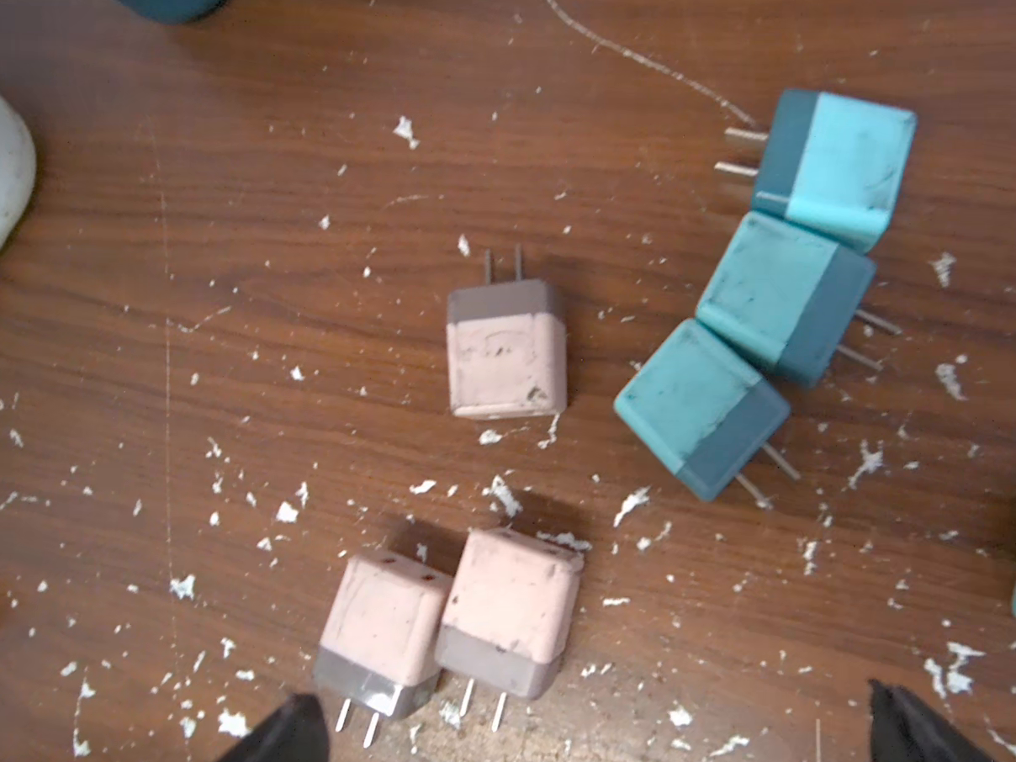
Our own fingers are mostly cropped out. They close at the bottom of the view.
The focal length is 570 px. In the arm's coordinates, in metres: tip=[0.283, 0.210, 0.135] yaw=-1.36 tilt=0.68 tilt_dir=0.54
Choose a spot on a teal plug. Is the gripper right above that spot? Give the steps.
Teal plug: pixel (836, 148)
Going straight down, the gripper lands at: (657, 611)
Gap right in the image ≈ 0.065 m
Gap up in the image ≈ 0.145 m
Image right, in the arm's axes = (cos(yaw), sin(yaw)) = (cos(-1.36), sin(-1.36)) = (0.209, -0.978)
Image up, in the arm's axes = (-sin(yaw), cos(yaw)) = (0.978, 0.209)
Move = gap right × image right + gap up × image up = 0.065 × (0.209, -0.978) + 0.145 × (0.978, 0.209) = (0.155, -0.033) m
New position = tip + move = (0.283, 0.210) + (0.155, -0.033) = (0.438, 0.177) m
Length of the move = √(0.155² + (-0.033)²) = 0.158 m
Lined up (within 0.02 m)? 0.158 ≥ 0.02, so no
